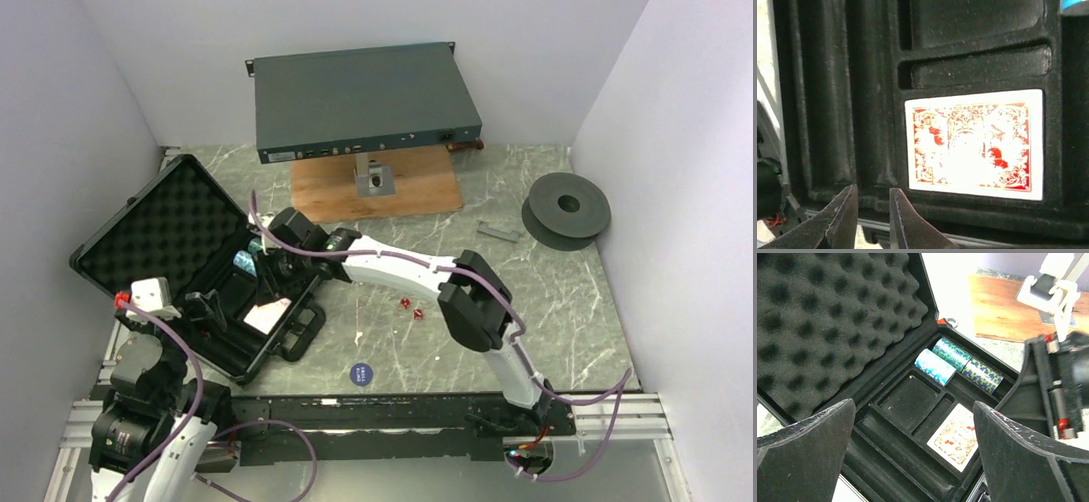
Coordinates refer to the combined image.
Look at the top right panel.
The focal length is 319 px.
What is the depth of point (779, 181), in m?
0.336
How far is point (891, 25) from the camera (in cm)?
22.9
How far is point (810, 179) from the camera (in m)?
0.284
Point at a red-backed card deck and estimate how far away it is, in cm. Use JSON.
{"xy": [975, 143], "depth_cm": 20.2}
